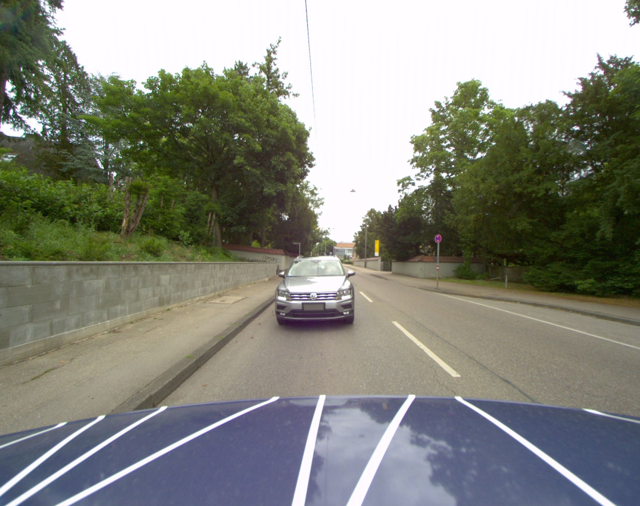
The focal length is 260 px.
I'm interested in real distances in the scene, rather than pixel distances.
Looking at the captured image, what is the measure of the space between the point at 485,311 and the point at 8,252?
11.6m

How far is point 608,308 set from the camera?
9.38 metres

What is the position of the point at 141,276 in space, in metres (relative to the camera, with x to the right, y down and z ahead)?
(-3.83, 0.51, 5.70)

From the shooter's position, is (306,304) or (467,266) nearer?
(306,304)

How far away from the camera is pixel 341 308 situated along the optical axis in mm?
5514

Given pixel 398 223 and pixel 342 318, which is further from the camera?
pixel 398 223

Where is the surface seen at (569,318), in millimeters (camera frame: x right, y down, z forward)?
(7684, 2033, 7972)

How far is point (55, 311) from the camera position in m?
3.85

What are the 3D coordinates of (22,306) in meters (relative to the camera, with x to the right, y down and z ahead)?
(-3.85, 0.70, 3.44)

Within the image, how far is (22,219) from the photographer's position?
18.8ft

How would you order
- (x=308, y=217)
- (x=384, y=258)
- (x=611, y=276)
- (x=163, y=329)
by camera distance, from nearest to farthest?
(x=163, y=329) → (x=611, y=276) → (x=308, y=217) → (x=384, y=258)

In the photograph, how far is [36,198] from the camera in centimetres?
712

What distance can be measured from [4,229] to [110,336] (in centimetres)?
322

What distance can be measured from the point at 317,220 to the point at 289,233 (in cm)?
1040

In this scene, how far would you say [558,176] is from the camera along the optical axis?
41.6ft

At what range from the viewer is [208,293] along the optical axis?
29.6 feet

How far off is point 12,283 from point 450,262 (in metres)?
25.2

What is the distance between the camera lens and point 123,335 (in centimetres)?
504

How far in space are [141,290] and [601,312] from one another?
1351 cm

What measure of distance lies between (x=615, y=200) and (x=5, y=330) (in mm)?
17043

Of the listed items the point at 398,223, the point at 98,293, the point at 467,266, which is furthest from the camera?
the point at 398,223

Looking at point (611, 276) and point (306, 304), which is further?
point (611, 276)

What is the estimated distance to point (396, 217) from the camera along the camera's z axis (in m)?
24.7
